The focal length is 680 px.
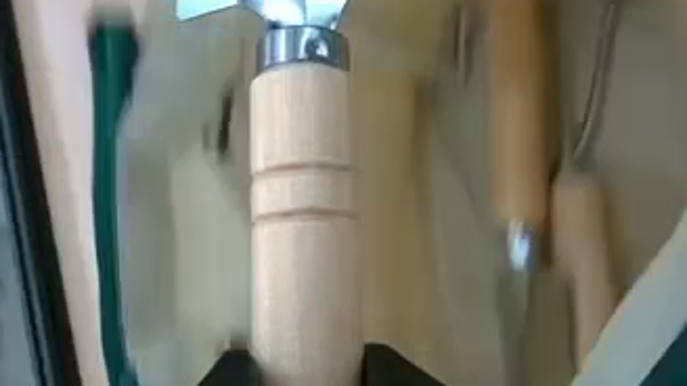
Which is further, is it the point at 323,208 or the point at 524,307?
the point at 524,307

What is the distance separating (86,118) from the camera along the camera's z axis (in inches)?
15.69

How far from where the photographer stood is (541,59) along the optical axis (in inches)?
10.35

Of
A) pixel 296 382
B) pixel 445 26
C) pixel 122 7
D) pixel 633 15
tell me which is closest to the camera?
pixel 296 382

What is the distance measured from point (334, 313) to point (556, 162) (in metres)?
0.178

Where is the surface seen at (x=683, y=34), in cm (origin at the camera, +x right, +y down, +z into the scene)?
(10.8, -5.0, 24.3)

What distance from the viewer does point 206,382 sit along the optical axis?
0.289ft

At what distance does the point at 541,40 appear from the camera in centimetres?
26.4

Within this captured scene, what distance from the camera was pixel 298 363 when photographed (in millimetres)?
97

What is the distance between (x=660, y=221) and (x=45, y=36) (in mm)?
368

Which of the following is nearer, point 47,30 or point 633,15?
point 633,15

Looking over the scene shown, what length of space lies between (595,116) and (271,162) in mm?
178

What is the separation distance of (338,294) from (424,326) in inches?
7.13

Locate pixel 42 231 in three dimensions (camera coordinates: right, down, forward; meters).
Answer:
(-0.190, 0.024, 0.405)

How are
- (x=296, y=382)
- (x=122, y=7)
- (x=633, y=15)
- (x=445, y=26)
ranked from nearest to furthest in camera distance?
(x=296, y=382), (x=633, y=15), (x=445, y=26), (x=122, y=7)

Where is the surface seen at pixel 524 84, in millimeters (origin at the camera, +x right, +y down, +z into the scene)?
(63, -38, 261)

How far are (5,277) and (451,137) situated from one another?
1.946 m

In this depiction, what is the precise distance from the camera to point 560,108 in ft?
0.854

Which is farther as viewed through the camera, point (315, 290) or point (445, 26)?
point (445, 26)

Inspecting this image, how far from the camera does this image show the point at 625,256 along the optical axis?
0.245 metres

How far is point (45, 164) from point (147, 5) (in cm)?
12.6

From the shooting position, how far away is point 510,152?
0.264 metres

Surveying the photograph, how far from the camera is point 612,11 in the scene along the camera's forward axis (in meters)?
0.255
